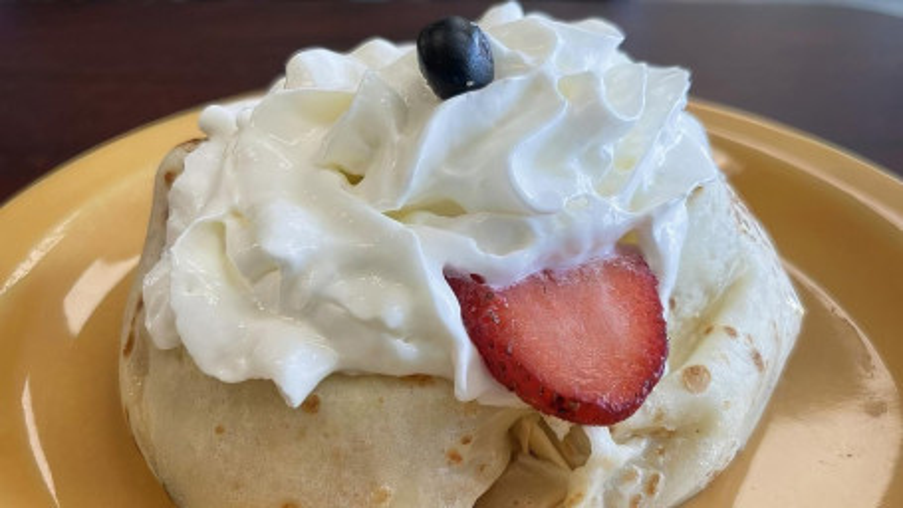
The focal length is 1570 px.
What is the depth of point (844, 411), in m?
0.291
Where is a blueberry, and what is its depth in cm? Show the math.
Location: (455, 56)
Opposite edges: (433, 24), (475, 88)
Apparent size = √((475 - 433)² + (88 - 24)²) = 77 px
Actual size ≈ 1.3 cm
Depth = focal length × actual size / apparent size = 1570 × 1.3 / 77 = 26.5 cm
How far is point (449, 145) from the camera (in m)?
0.264
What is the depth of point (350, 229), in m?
0.257
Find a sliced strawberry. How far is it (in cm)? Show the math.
Location: (572, 336)
Opposite edges: (463, 318), (665, 350)
Apparent size = √((665 - 463)² + (350 - 318)²) = 205 px
Actual size ≈ 3.4 cm
Depth = focal length × actual size / apparent size = 1570 × 3.4 / 205 = 26.0 cm
